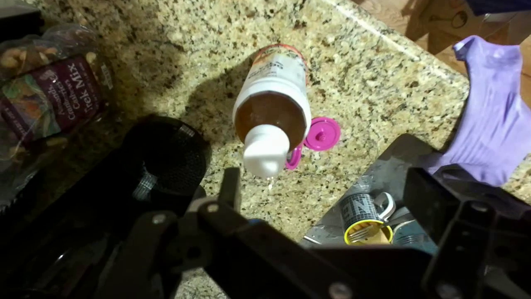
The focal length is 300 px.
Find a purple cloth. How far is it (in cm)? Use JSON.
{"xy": [497, 107], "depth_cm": 38.0}
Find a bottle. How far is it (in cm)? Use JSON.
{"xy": [271, 100], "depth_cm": 21.8}
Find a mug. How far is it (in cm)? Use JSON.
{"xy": [365, 216], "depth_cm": 60.9}
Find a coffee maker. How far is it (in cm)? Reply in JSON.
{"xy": [165, 153], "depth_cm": 42.0}
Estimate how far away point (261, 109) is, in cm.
21.6
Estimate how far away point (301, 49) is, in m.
0.366
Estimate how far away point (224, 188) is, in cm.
13.5
